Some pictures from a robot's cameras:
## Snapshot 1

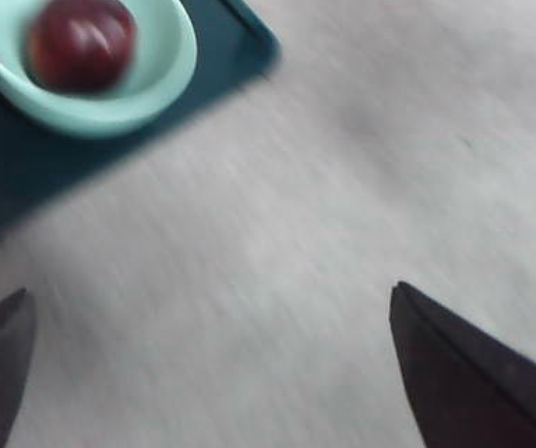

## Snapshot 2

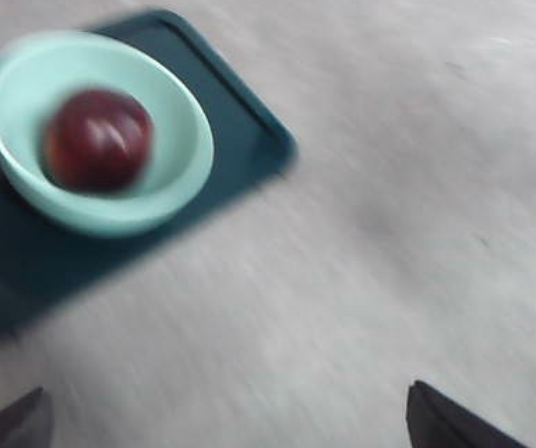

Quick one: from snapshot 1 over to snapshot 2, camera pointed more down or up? Up
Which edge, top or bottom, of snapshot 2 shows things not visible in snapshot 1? Top
